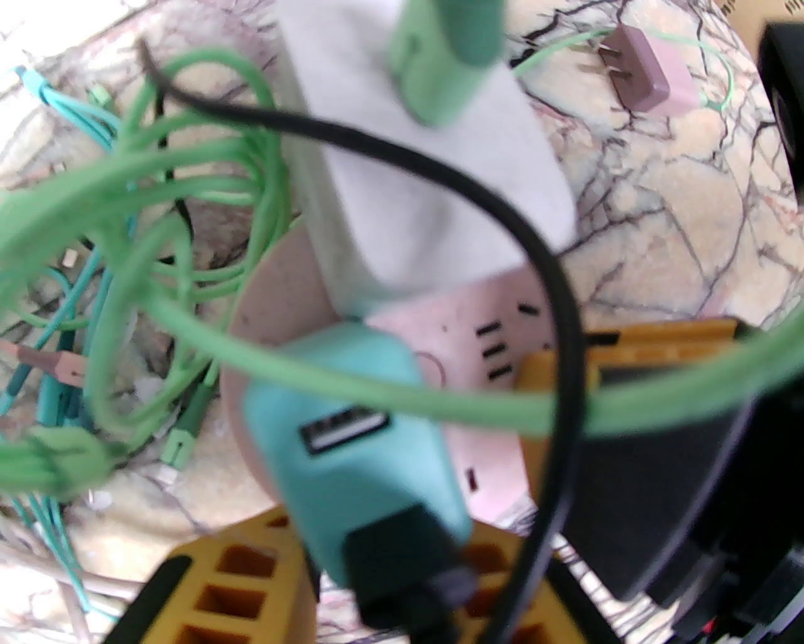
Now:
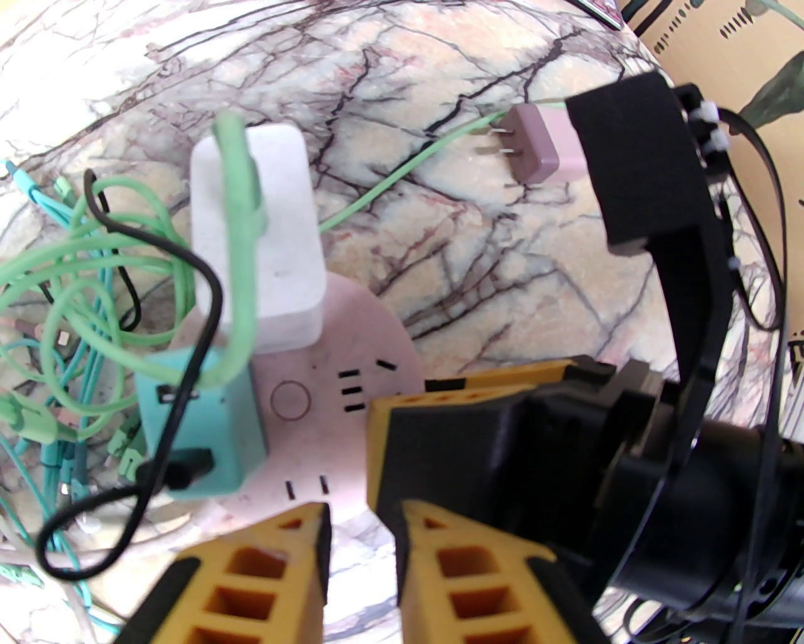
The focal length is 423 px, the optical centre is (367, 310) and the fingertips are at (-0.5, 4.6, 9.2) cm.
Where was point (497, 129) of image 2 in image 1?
[602, 46]
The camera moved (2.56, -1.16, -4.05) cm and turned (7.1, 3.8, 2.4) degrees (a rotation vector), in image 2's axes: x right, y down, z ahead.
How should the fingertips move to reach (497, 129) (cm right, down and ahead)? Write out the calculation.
In image 1: (602, 46)
Lens distortion: too large to triangulate
Depth by eye ≈ 20.0 cm
Right of the camera ≈ 6.9 cm
Down from the camera ≈ -9.6 cm
From the fingertips = (right, down, depth) - fingertips = (6.9, -9.6, 20.0) - (-0.5, 4.6, 9.2) = (7.4, -14.2, 10.8) cm
Between the fingers? no
